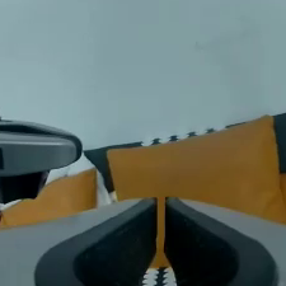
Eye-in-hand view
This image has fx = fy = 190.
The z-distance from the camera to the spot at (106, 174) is 70.7 centimeters.
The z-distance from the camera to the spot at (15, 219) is 69.5 centimeters.
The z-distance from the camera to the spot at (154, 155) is 59.0 centimeters.
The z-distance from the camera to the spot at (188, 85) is 59.2 centimeters.
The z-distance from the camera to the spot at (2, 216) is 72.9 centimeters.
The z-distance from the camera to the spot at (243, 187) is 48.0 centimeters.
